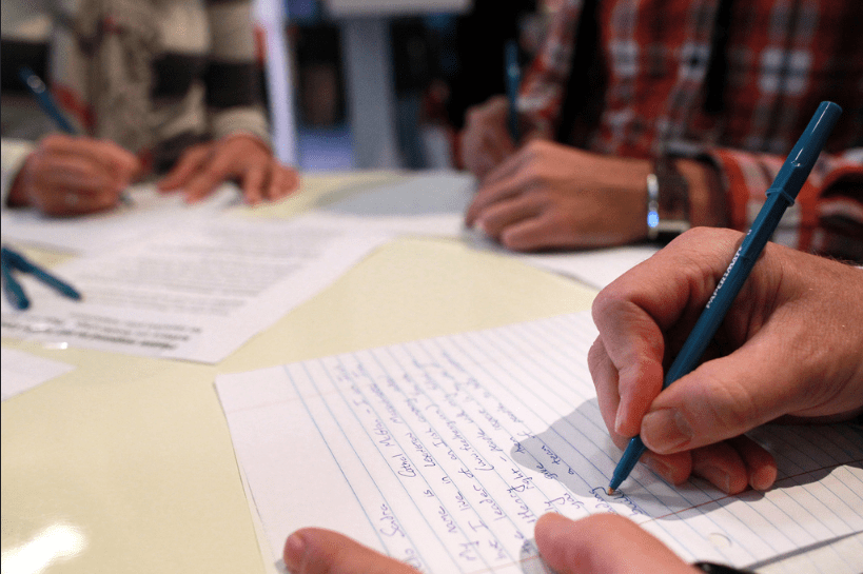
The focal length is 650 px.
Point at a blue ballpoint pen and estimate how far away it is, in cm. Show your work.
Position in the image: (741, 263)
Edge pixels: (608, 491), (832, 105)
Apparent size = √((832 - 608)² + (491 - 105)²) = 446 px
True size ≈ 14.0 cm
Depth = focal length · true size / apparent size = 650 · 14.0 / 446 = 20.4 cm
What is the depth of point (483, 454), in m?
0.235
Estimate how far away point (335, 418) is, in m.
0.264
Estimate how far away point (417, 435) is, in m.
0.249
